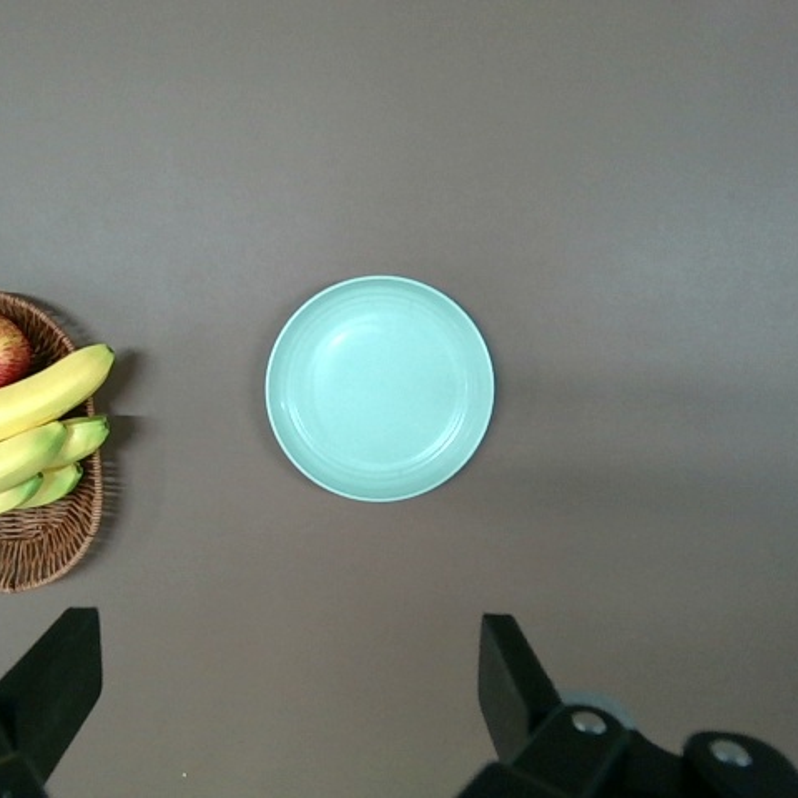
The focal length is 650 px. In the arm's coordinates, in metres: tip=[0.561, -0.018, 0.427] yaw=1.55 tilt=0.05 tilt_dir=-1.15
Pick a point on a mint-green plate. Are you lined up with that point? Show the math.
Mint-green plate: pixel (381, 369)
Spot straight below the gripper: (341, 424)
Gap right in the image: about 0.037 m
Gap up in the image: about 0.049 m
Image right, in the arm's axes = (cos(yaw), sin(yaw)) = (cos(1.55), sin(1.55)) = (0.021, 1.000)
Image up, in the arm's axes = (-sin(yaw), cos(yaw)) = (-1.000, 0.021)
Move = gap right * image right + gap up * image up = 0.037 * (0.021, 1.000) + 0.049 * (-1.000, 0.021) = (-0.048, 0.038) m
Goal = tip + move = (0.561, -0.018) + (-0.048, 0.038) = (0.513, 0.020) m
Distance to move = sqrt((-0.048)^2 + 0.038^2) = 0.061 m
Lined up (within 0.02 m)? 0.061 >= 0.02, so no
